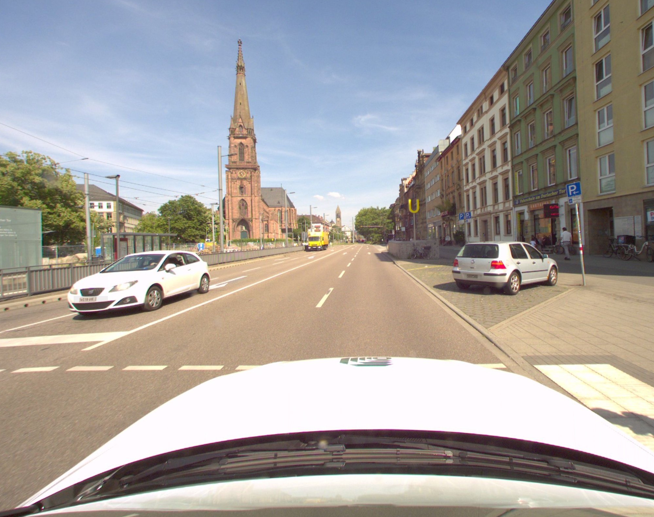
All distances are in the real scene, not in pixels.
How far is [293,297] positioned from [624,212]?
706 inches

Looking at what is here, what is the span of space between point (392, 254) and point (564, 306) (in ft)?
76.0

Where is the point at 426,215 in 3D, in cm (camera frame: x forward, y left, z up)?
(6676, -2201, 934)

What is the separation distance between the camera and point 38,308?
998cm

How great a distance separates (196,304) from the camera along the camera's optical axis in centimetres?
827

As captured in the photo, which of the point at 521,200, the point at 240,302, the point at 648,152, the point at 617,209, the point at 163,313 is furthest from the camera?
the point at 521,200

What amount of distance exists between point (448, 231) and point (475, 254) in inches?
1725

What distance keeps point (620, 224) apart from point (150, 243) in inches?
1492

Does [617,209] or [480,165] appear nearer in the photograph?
[617,209]

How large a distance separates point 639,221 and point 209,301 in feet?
63.8

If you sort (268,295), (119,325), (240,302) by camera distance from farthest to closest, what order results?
(268,295) → (240,302) → (119,325)

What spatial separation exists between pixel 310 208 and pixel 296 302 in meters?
57.3

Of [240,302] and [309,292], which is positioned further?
[309,292]

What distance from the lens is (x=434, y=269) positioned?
49.0 feet

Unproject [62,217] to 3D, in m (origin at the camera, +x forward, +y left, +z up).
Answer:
(68.42, 51.76, 8.29)

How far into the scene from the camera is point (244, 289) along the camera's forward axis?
1048cm

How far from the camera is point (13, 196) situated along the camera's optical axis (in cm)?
6306

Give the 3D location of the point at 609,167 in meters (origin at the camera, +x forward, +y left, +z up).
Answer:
(15.65, -15.71, 4.99)

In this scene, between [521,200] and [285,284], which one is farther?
[521,200]

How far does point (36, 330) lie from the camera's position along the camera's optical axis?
6.74 m

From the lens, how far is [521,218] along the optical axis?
26170 millimetres

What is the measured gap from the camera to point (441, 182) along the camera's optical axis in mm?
52266

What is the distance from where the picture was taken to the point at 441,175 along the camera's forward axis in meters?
52.0
